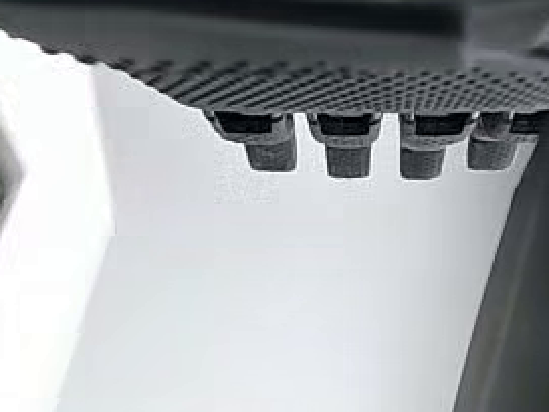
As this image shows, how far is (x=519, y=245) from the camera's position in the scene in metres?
0.060

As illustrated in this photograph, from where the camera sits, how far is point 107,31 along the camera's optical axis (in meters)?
0.066

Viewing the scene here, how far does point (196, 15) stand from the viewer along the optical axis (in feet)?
0.205

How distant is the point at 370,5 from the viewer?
0.057 meters

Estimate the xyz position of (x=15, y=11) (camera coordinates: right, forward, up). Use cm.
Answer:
(-2.5, 6.6, 1.9)

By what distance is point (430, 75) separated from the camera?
6.8 cm

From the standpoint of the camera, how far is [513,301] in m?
0.060

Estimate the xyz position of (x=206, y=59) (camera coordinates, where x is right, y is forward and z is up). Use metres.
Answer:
(-0.007, 0.072, 0.016)

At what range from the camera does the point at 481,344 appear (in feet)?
0.221

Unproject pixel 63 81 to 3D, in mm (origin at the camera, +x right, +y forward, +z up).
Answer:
(-227, 732, 134)

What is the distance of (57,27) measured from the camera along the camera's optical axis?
0.068 metres

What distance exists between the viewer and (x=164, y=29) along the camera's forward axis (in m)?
0.065
